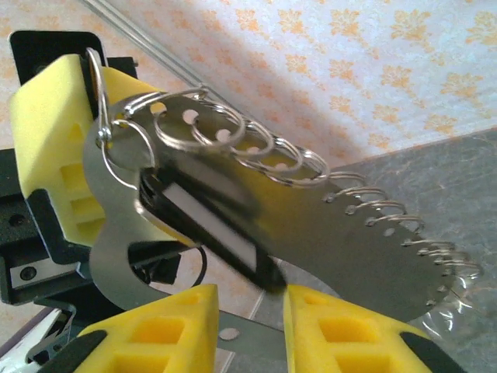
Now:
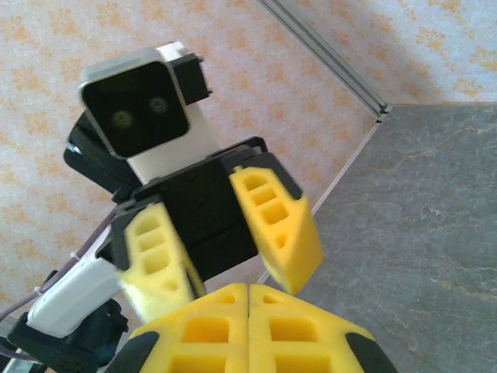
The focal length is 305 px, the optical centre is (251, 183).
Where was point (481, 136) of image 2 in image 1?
[399, 175]
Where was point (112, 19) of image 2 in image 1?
hidden
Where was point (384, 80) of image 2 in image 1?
[314, 148]
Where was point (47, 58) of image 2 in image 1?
out of view
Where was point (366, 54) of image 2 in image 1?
[294, 126]
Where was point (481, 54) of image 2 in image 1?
[380, 110]
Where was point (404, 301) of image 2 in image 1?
hidden
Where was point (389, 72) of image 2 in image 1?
[316, 140]
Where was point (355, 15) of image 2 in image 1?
[279, 94]
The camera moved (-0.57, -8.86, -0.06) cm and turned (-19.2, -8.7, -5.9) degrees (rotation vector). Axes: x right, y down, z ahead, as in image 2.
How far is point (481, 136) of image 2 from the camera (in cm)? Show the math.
Match in image 1: (399, 175)
Lens distortion: small
With the camera's turn undone = (399, 175) rotated by (19.2, 8.7, 5.9) degrees = (479, 83)
Shift in y = 83 - 136 = -53 px
Pixels from centre = 83 - 183 = -100 px
Depth = (focal length × move down - pixels from centre × move ahead) / shift = (305 × (-8.86) - (-100) × (-0.06)) / (-53) = (-2702.3 - 6) / (-53) = -2708.3 / (-53) = 51.1 cm
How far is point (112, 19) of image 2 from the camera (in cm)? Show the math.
Match in image 1: hidden, so can't triangulate
Depth by eye ≈ 65.3 cm
